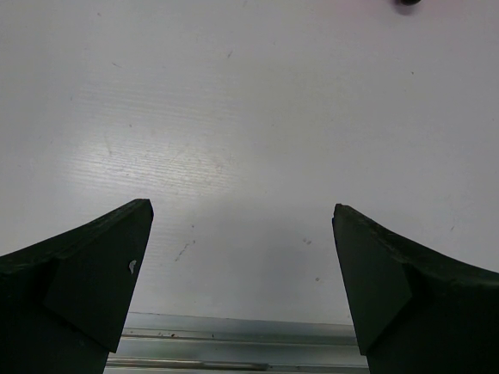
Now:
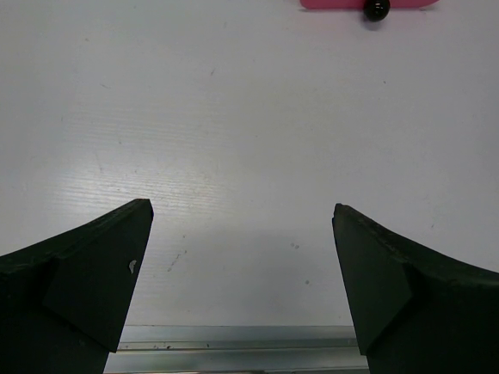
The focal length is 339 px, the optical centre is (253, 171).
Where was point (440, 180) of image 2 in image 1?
[464, 181]
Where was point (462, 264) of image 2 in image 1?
on the gripper
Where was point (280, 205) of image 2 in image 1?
[293, 199]
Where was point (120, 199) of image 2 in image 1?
[129, 184]
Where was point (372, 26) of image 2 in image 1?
[405, 10]
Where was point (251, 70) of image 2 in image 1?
[271, 53]
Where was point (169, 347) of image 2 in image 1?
[173, 335]
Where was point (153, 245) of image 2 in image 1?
[161, 233]
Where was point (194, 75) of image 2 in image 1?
[210, 56]
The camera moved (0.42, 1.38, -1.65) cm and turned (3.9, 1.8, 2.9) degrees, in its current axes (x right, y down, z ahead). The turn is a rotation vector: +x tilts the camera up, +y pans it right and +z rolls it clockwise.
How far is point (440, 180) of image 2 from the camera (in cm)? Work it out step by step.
In image 1: (464, 181)
Lens distortion: small
Without the rotation = (464, 181) rotated by (-3.9, -1.8, -2.9) degrees = (451, 193)
Disparity in y = 193 − 180 = 13 px
Pixels from centre = 193 − 171 = 22 px
Depth = (focal length × move down − pixels from centre × move ahead) ÷ disparity = (339 × 1.38 − 22 × (-1.65)) ÷ 13 = (467.82 − (-36.3)) ÷ 13 = 504.12 ÷ 13 = 38.8 cm
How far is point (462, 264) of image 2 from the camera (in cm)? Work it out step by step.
In image 1: it moves with the camera, so can't triangulate
Estimated depth ≈ 7.9 cm
